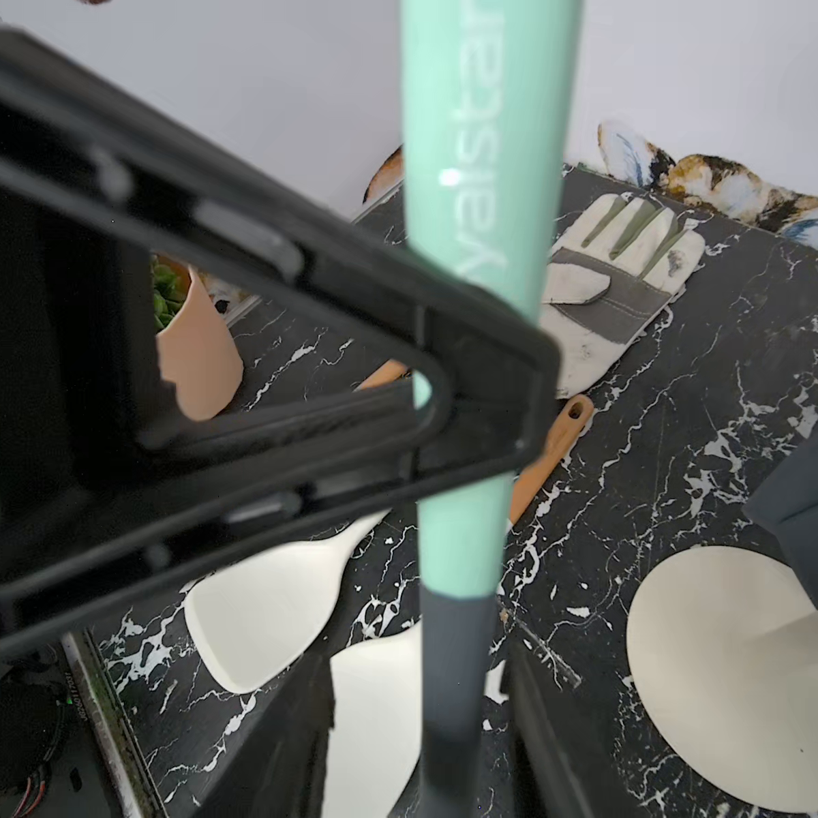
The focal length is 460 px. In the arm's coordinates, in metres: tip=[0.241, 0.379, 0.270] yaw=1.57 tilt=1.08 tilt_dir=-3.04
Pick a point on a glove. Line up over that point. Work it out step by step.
Glove: at (619, 282)
Spot straight below the gripper: (495, 728)
Gap right in the image ≈ 0.155 m
Gap up in the image ≈ 0.348 m
Image right, in the arm's axes = (cos(yaw), sin(yaw)) = (cos(1.57), sin(1.57)) = (0.001, 1.000)
Image up, in the arm's axes = (-sin(yaw), cos(yaw)) = (-1.000, 0.001)
Move = gap right * image right + gap up * image up = 0.155 * (0.001, 1.000) + 0.348 * (-1.000, 0.001) = (-0.348, 0.155) m
Target = tip + move = (0.241, 0.379) + (-0.348, 0.155) = (-0.107, 0.534) m
Distance to move = sqrt((-0.348)^2 + 0.155^2) = 0.381 m
Lined up before the move (within 0.02 m)? 0.381 >= 0.02, so no
